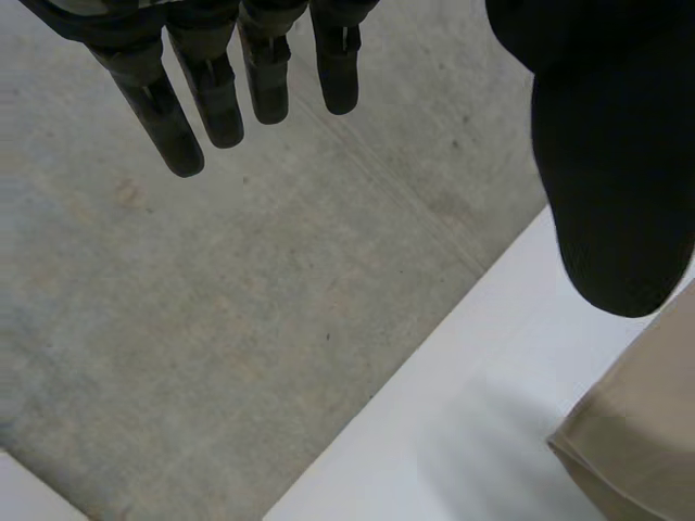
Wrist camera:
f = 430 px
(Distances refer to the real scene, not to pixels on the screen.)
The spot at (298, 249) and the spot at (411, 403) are 23.5 centimetres apart.
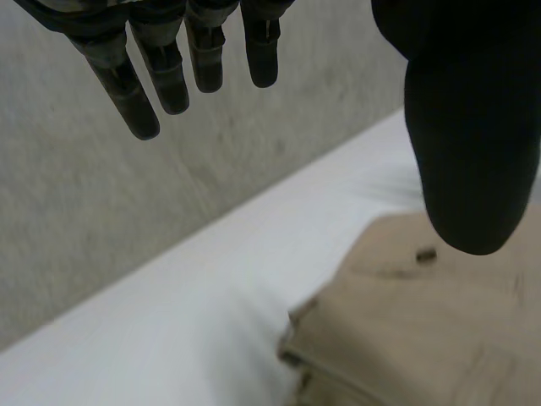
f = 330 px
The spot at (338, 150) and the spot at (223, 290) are 44.2 centimetres apart.
